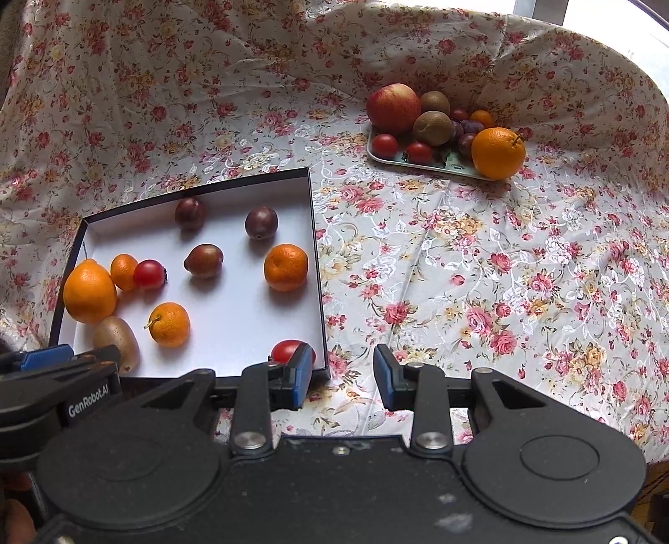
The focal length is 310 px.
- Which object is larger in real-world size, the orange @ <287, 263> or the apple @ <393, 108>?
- the apple
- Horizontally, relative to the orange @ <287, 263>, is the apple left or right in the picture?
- right
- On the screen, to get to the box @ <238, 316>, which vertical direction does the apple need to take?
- down
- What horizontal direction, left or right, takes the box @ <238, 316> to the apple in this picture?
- right
